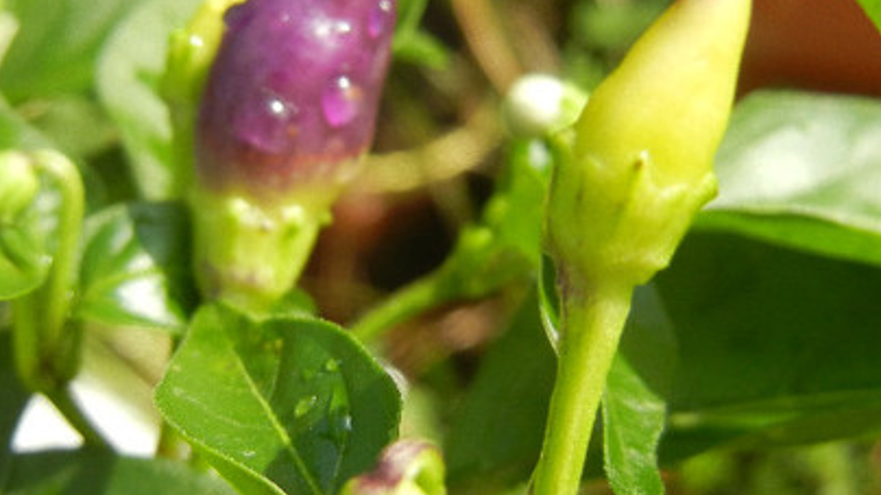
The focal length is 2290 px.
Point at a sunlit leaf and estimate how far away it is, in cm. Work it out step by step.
Pixel: (280, 413)
Opposite edges: (188, 330), (352, 476)
Apparent span = √((352 - 188)² + (476 - 330)²) = 220 px
Physical span ≈ 1.3 cm
Distance = focal length × physical span / apparent span = 2290 × 1.3 / 220 = 13.5 cm
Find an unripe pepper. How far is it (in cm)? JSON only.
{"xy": [293, 97], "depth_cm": 14.4}
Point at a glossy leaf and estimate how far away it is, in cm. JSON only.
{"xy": [751, 365], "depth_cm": 15.6}
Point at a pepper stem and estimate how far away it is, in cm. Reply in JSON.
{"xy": [561, 463], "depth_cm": 13.0}
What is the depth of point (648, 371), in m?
0.143
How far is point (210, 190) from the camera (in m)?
0.149
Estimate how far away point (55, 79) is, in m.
0.186
